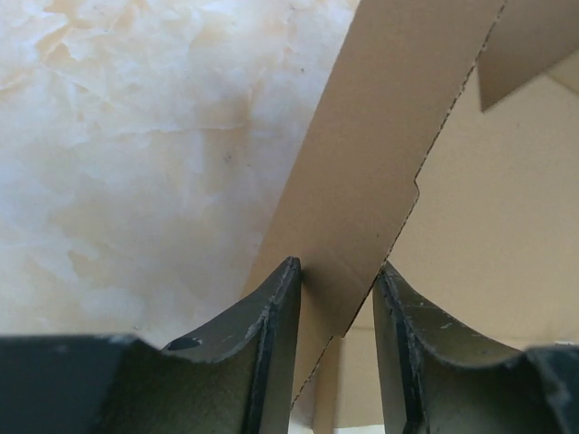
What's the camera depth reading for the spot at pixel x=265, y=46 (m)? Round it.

Roughly 0.26 metres from the viewpoint.

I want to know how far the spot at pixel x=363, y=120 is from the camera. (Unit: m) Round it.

Around 0.12 metres.

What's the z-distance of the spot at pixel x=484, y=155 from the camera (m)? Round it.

Depth: 0.22 metres.

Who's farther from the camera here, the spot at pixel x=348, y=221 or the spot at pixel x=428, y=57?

The spot at pixel x=348, y=221 is the farther one.

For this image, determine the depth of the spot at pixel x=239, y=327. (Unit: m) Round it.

Maybe 0.09 metres.

